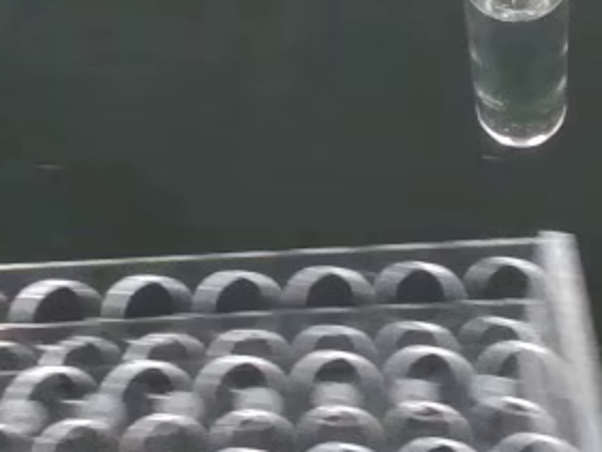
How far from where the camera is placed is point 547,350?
355mm

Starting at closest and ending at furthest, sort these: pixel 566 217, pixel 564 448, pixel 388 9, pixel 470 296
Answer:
pixel 564 448
pixel 470 296
pixel 566 217
pixel 388 9

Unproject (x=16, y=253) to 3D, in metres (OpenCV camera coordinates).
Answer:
(-0.093, 0.009, 0.434)

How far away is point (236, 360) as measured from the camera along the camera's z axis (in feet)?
1.326

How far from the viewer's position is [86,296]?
415 mm

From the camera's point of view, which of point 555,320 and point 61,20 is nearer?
point 555,320

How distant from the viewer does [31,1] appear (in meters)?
0.489

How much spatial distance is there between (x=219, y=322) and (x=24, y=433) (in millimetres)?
65

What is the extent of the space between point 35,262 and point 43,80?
0.075 m

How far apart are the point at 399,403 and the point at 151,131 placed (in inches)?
5.29

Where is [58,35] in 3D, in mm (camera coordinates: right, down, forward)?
(-89, -70, 481)

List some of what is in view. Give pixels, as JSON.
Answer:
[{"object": "tube", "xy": [519, 39]}]

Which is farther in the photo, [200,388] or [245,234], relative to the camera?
[245,234]

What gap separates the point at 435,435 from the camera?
0.390 m

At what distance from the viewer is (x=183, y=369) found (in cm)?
40.4

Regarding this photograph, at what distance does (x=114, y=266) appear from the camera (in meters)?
0.419

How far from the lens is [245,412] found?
396 mm

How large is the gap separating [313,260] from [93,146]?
10.5cm
